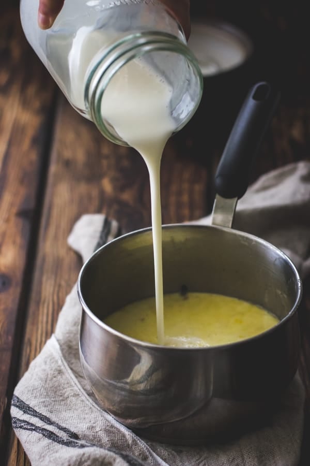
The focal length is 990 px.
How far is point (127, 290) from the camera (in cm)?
83.2
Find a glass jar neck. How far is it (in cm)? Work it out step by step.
Position in the image: (124, 57)
Endpoints: (84, 97), (190, 51)
Apparent size = sqrt((190 - 84)^2 + (97 - 51)^2) = 116 px
True size ≈ 7.8 cm
Depth = focal length * true size / apparent size = 990 * 7.8 / 116 = 66.6 cm
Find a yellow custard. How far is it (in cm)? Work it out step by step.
Position in the image: (192, 320)
Endpoints: (104, 320), (278, 320)
Apparent size = 278 - 104 = 174 px
True size ≈ 14.2 cm
Depth = focal length * true size / apparent size = 990 * 14.2 / 174 = 80.8 cm
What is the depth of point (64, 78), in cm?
72.8
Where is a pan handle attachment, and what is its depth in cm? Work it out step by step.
Position in the image: (243, 150)
Endpoints: (216, 224), (266, 82)
Apparent size = sqrt((266 - 216)^2 + (224 - 82)^2) = 151 px
True size ≈ 12.1 cm
Depth = focal length * true size / apparent size = 990 * 12.1 / 151 = 79.3 cm
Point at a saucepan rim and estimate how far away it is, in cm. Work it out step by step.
Position in the image: (193, 349)
Endpoints: (78, 293), (301, 287)
Apparent size = sqrt((301 - 78)^2 + (293 - 287)^2) = 223 px
True size ≈ 15.3 cm
Depth = focal length * true size / apparent size = 990 * 15.3 / 223 = 67.9 cm
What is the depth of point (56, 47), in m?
0.73
